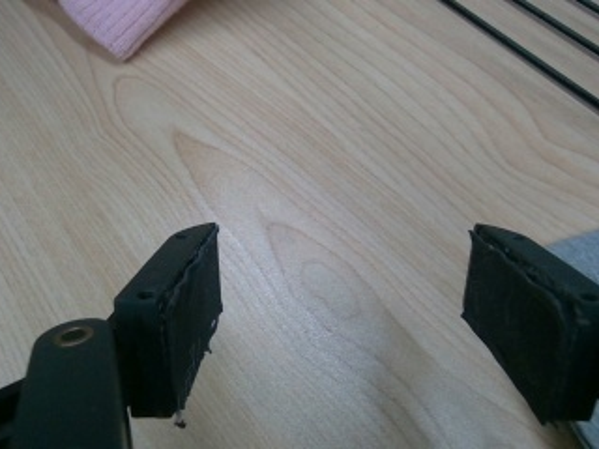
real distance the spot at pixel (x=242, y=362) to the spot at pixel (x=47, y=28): 18 cm
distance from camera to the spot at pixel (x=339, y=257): 15 cm
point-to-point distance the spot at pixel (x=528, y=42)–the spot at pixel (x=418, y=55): 6 cm
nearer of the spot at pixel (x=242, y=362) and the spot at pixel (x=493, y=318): the spot at pixel (x=493, y=318)
